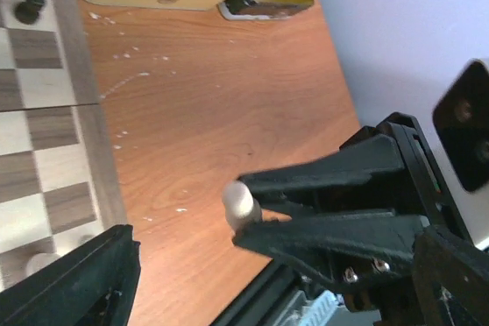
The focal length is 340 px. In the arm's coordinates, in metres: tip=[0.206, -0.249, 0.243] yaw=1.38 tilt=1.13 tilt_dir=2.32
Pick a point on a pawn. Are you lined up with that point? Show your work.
Pawn: at (240, 206)
Where the gripper would land if lowered vertically: (23, 252)
Gap right in the image: about 0.018 m
Gap up in the image: about 0.016 m
Image right, in the arm's axes = (cos(yaw), sin(yaw)) = (cos(1.38), sin(1.38)) = (0.190, 0.982)
Image up, in the arm's axes = (-sin(yaw), cos(yaw)) = (-0.982, 0.190)
Move = gap right * image right + gap up * image up = 0.018 * (0.190, 0.982) + 0.016 * (-0.982, 0.190) = (-0.012, 0.021) m
Goal = tip + move = (0.206, -0.249) + (-0.012, 0.021) = (0.194, -0.228) m
Distance to move = sqrt((-0.012)^2 + 0.021^2) = 0.024 m
Lined up (within 0.02 m)? 0.024 >= 0.02, so no
